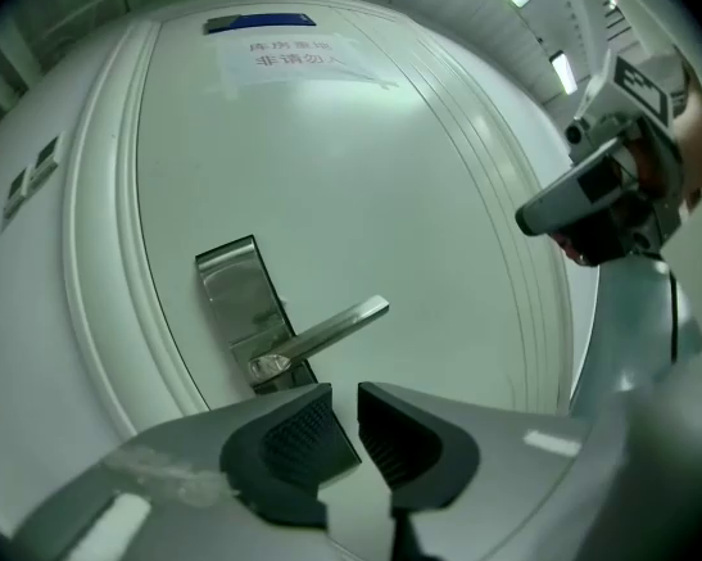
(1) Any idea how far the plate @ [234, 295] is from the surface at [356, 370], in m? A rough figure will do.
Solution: about 0.16 m
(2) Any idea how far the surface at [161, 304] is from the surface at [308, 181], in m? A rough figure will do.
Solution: about 0.22 m
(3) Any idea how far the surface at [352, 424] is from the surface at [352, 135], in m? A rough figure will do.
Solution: about 0.41 m
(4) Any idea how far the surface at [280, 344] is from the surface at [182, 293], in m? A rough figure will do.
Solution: about 0.12 m
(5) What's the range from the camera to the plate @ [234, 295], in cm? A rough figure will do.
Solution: about 18 cm
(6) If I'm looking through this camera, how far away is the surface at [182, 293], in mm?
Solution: about 160 mm
